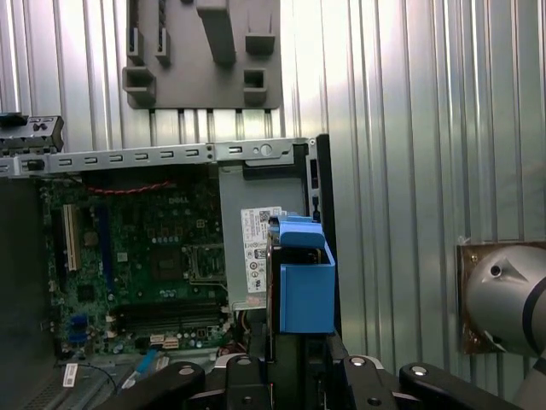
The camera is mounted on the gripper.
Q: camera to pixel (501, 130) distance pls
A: 0.482 meters, roughly.
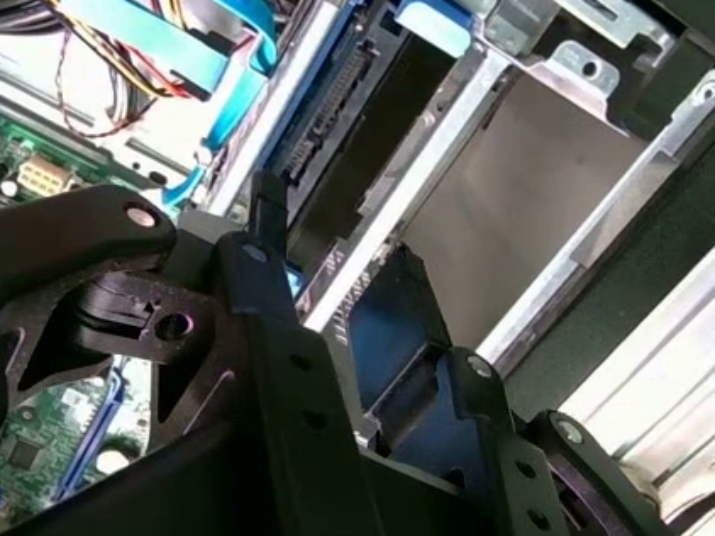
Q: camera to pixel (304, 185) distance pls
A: 0.171 meters, roughly.
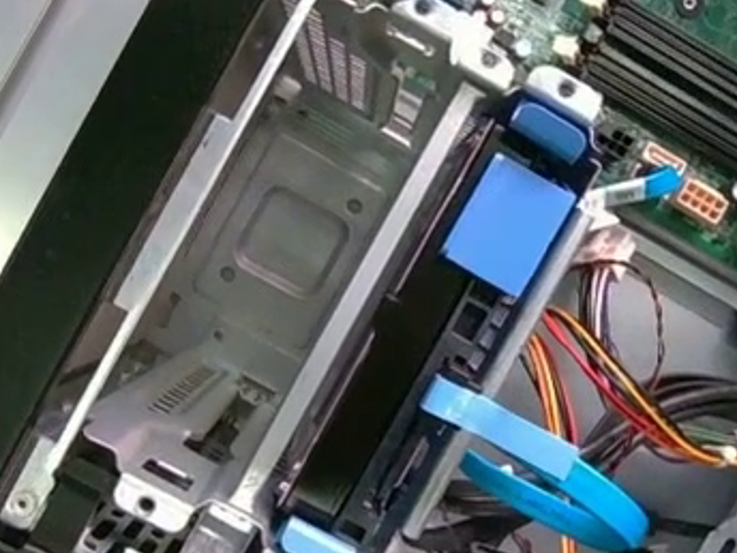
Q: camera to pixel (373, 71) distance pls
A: 0.242 meters, roughly.
